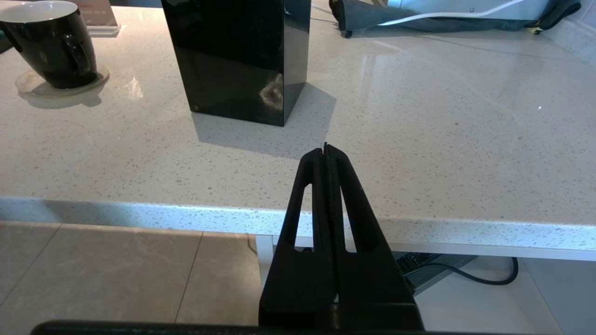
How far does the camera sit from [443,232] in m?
0.266

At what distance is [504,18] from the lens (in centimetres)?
61.0

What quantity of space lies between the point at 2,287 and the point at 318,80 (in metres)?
1.384

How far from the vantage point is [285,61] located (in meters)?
0.301

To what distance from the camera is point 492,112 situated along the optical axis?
388 millimetres

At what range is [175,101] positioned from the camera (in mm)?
397

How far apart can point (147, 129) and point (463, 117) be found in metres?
0.392

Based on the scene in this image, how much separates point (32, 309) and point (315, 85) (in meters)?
1.269

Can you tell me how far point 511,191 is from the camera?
11.14 inches

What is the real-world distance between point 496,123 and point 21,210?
52.5cm

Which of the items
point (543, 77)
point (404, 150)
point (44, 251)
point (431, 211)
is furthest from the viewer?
point (44, 251)

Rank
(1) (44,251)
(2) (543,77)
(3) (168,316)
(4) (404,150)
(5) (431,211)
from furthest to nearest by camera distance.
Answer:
(1) (44,251)
(3) (168,316)
(2) (543,77)
(4) (404,150)
(5) (431,211)

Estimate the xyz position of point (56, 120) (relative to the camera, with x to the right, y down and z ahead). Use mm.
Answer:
(-303, -62, 366)

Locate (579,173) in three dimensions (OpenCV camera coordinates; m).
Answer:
(0.291, 0.004, 0.304)

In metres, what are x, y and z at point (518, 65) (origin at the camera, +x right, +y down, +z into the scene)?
(0.375, -0.178, 0.500)

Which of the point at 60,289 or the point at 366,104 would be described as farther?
the point at 60,289

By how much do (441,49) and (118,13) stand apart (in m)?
0.685

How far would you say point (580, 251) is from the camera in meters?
0.280

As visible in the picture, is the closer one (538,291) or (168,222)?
(168,222)

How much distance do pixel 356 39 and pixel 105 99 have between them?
0.439 metres

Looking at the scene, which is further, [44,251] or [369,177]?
[44,251]

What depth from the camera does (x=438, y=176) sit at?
297mm

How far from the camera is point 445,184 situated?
0.947 feet
